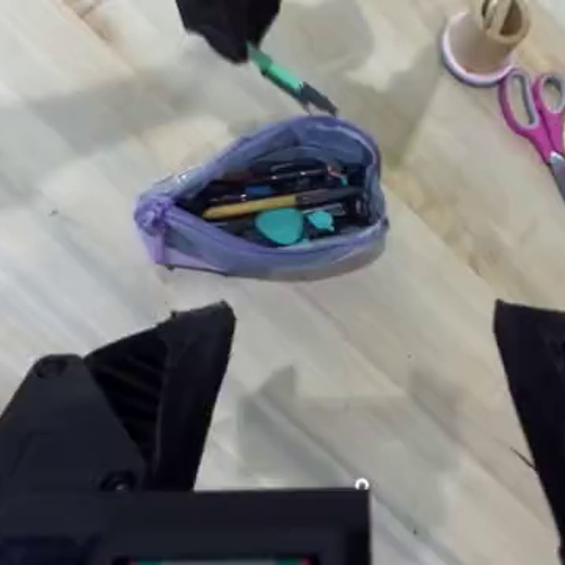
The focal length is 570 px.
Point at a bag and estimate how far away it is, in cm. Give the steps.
Position in the image: (190, 244)
Opposite edges: (136, 212), (381, 185)
Apparent span = √((381 − 136)² + (212 − 185)²) = 246 px
Real span ≈ 20.8 cm
Distance from the camera = focal length × real span ÷ apparent span = 570 × 20.8 ÷ 246 = 48.2 cm
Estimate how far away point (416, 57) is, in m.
0.59
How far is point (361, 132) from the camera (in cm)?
48.4
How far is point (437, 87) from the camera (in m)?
0.59
